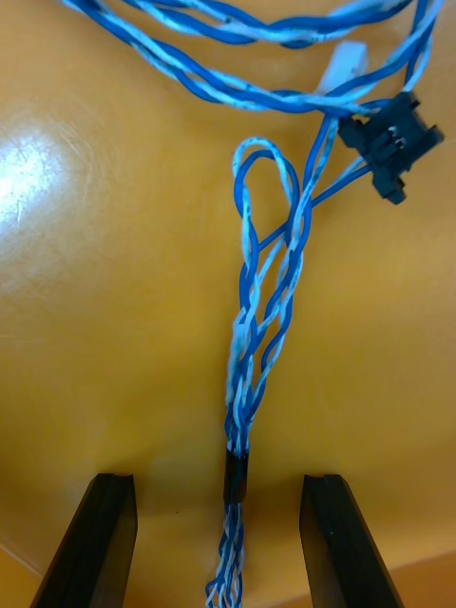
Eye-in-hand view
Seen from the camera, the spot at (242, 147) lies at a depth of 2.5 inches.
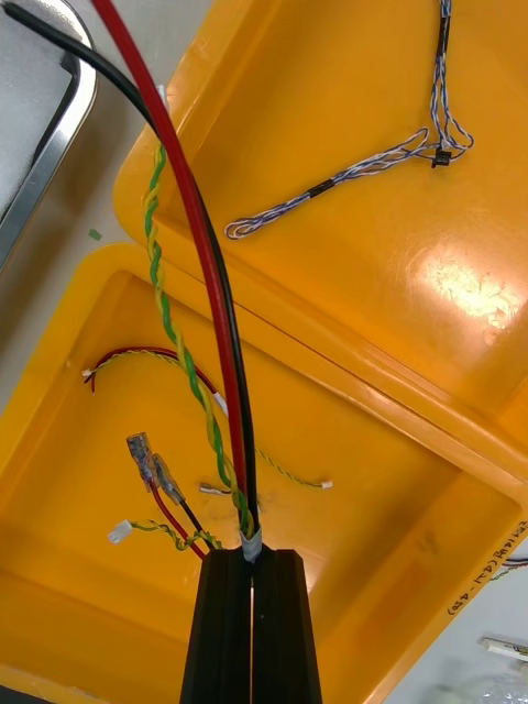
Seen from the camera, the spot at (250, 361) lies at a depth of 12.3 inches.
